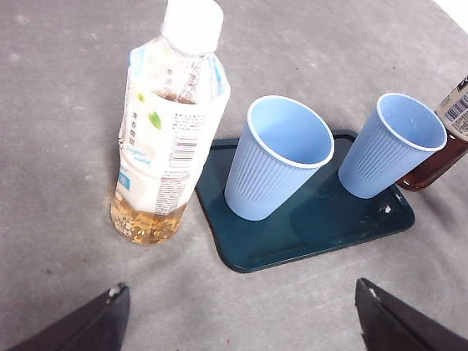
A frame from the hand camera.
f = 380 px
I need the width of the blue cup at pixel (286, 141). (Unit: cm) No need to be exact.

7 centimeters

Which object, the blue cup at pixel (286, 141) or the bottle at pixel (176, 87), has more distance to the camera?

The blue cup is the more distant one.

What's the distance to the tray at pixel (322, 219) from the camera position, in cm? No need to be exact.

Around 42 centimeters.

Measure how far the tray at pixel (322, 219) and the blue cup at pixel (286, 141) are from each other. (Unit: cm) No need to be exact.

It comes to 10 centimeters.

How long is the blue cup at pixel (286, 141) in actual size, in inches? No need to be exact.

close to 5 inches

